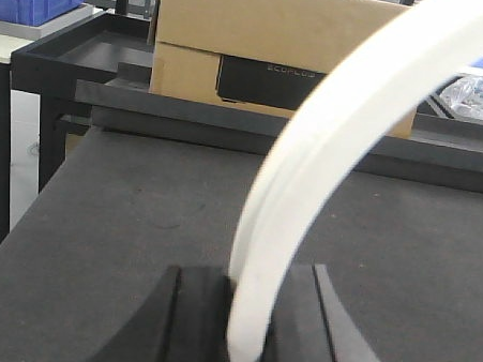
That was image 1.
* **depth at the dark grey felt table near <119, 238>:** 65 cm
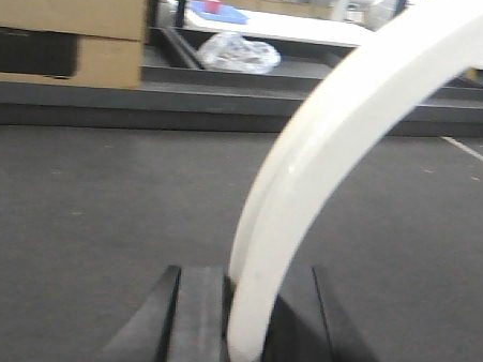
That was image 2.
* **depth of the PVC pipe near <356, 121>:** 9 cm
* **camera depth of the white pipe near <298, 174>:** 9 cm
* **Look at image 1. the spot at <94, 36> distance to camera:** 161 cm
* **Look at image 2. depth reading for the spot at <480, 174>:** 110 cm
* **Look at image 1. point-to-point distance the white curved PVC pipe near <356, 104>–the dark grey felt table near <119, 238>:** 60 cm
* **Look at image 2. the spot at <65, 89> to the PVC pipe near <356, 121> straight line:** 86 cm
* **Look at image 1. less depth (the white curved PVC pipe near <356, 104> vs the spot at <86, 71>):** the white curved PVC pipe near <356, 104>
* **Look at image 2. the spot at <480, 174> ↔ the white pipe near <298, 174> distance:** 111 cm
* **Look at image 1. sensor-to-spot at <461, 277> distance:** 71 cm
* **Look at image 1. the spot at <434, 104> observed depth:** 130 cm
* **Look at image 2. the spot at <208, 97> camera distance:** 97 cm
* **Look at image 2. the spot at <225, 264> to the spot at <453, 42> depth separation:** 58 cm
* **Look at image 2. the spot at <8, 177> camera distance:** 76 cm
